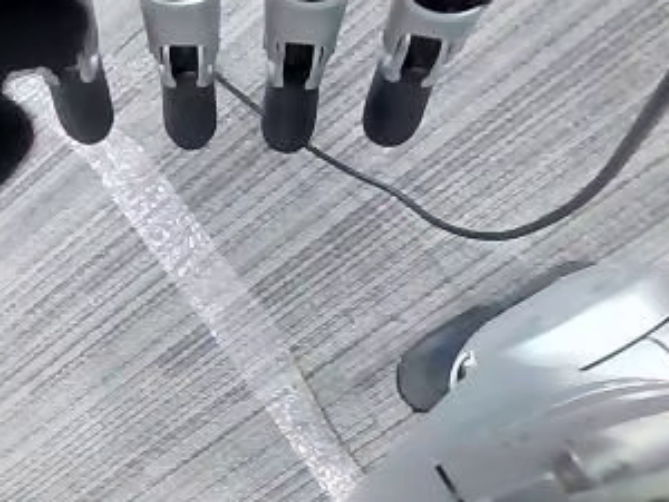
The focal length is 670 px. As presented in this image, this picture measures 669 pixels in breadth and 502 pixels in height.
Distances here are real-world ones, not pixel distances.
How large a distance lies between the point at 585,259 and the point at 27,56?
0.61m

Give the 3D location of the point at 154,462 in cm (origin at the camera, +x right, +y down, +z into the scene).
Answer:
(-17.5, 20.9, 64.1)

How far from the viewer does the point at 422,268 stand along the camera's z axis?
0.63 m

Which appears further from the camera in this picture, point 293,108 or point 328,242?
point 328,242

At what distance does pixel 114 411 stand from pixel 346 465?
231 mm

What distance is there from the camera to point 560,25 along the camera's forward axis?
628mm

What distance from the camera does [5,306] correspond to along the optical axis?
0.66 m

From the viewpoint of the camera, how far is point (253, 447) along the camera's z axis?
0.64 meters

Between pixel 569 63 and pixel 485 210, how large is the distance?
0.456 feet

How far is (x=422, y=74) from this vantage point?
0.498ft

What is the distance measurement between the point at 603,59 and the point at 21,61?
0.64 meters

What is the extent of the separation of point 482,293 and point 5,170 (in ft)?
1.90

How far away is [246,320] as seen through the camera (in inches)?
25.17

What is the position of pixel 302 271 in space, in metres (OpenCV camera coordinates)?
(-0.031, 0.019, 0.637)

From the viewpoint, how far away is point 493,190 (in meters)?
0.63

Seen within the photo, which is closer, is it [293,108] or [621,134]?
[293,108]

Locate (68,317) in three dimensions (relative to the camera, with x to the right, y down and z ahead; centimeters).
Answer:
(-27.0, 6.8, 65.2)

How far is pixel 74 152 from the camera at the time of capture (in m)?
0.66

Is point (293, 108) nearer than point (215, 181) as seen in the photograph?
Yes

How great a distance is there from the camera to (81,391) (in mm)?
648

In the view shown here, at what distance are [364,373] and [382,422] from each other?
0.05 metres
